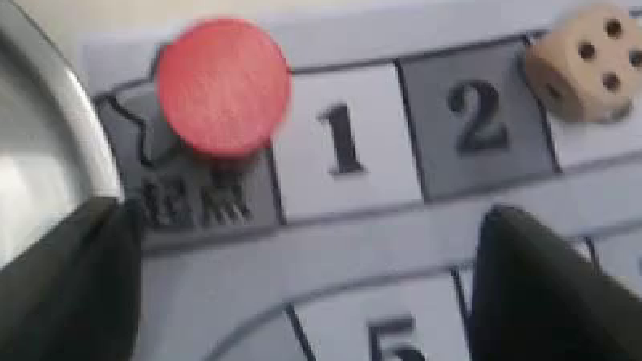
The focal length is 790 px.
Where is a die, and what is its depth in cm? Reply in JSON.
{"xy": [586, 69], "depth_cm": 23.7}
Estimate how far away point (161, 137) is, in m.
0.246
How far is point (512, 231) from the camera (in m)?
0.106
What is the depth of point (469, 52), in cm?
26.3
